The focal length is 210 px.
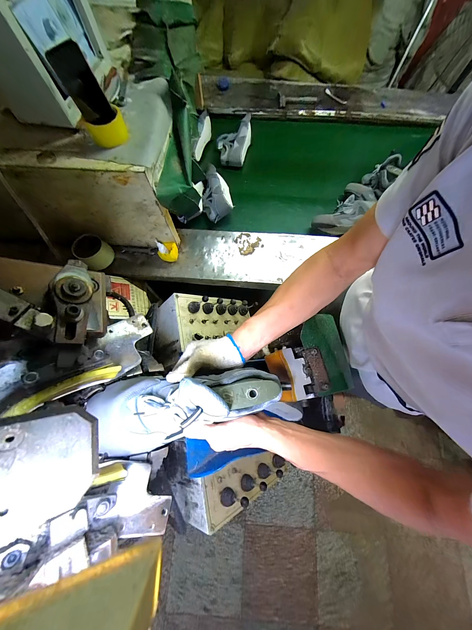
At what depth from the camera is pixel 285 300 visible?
1.259 feet

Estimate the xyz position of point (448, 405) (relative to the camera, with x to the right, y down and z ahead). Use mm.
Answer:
(235, 100, 234)

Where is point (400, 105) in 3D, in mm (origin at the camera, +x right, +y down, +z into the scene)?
(845, -1069, 1085)

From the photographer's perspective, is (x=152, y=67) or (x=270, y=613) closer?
(x=152, y=67)

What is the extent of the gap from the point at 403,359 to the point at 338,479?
0.20 meters

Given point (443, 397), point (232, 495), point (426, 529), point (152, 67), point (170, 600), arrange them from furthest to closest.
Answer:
point (170, 600), point (152, 67), point (232, 495), point (426, 529), point (443, 397)

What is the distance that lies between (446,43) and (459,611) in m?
3.58

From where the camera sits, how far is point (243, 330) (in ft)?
1.28

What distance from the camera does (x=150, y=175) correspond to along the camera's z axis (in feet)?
1.91

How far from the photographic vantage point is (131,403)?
12.74 inches

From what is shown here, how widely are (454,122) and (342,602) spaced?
1.92m

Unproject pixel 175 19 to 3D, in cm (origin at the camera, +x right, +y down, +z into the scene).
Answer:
(-20.4, -99.3, 71.4)

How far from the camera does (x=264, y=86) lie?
3.673ft

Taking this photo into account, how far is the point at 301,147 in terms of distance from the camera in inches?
43.16

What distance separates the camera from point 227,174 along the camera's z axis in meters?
1.01

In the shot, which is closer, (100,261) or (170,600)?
(100,261)

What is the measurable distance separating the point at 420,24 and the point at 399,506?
2.51 m

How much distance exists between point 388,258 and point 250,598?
5.736 feet

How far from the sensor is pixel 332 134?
1.09 m

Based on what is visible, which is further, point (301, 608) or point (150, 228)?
point (301, 608)

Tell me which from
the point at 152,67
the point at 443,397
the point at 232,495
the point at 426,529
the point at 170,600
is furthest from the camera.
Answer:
the point at 170,600

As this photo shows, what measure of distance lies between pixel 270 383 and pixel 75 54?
802 millimetres

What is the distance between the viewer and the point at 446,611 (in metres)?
1.15
